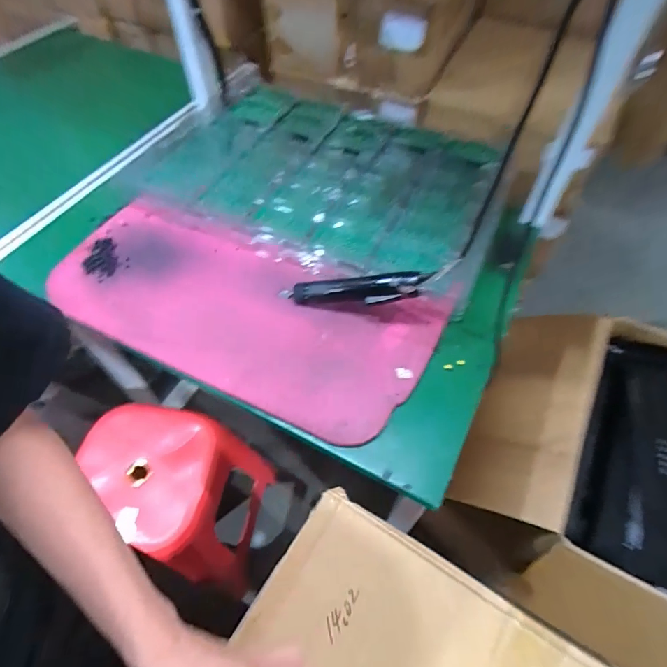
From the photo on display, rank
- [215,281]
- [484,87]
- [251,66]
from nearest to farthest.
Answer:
1. [215,281]
2. [251,66]
3. [484,87]

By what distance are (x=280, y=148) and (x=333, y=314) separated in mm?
424

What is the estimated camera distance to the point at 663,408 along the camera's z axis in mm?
874

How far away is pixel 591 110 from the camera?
2.102 feet

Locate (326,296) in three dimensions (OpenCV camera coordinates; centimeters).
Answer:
(-1.1, -5.8, 66.9)

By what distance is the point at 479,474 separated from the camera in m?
0.828

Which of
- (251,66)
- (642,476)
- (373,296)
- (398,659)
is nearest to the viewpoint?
(398,659)

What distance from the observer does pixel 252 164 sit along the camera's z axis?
865 mm

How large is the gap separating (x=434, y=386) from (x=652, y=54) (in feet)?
5.315

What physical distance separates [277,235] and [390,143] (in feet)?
1.069

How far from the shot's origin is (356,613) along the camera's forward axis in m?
0.462

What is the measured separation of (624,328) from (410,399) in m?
0.626

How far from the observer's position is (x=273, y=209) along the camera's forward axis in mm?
773

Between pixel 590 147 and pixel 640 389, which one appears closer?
pixel 640 389

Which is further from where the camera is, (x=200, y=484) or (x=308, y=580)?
(x=200, y=484)

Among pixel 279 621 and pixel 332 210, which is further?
pixel 332 210

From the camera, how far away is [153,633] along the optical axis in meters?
0.335

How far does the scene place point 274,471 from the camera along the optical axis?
130.3 cm

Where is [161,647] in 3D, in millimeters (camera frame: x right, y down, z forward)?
(-130, 238, 331)

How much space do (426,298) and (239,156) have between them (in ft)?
1.645

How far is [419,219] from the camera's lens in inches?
30.08

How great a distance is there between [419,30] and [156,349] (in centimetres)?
104.2

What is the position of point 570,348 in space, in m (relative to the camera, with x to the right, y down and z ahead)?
(0.509, 0.032, 0.921)
